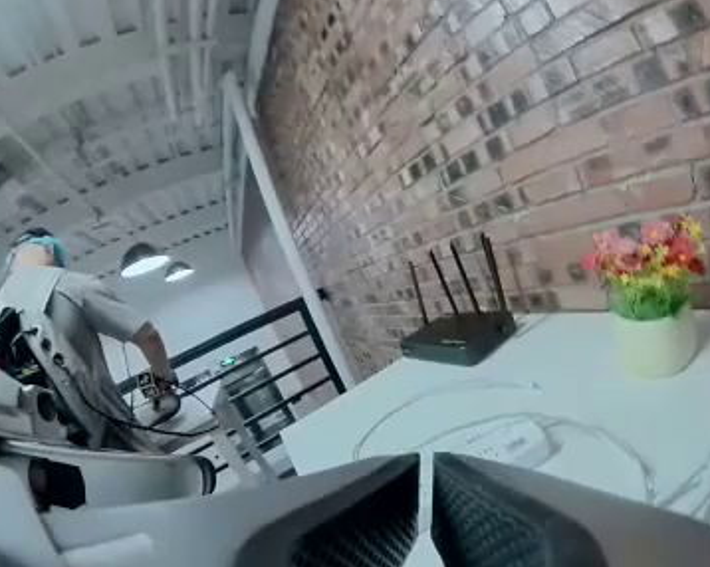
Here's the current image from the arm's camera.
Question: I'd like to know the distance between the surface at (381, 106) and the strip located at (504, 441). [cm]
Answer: 90.3 cm

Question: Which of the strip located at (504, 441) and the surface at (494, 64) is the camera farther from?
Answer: The surface at (494, 64)

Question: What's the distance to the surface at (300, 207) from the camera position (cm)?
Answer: 180.0 cm

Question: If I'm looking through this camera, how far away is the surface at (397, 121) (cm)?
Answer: 79.9 cm

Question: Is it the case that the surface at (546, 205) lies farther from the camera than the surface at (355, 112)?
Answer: No

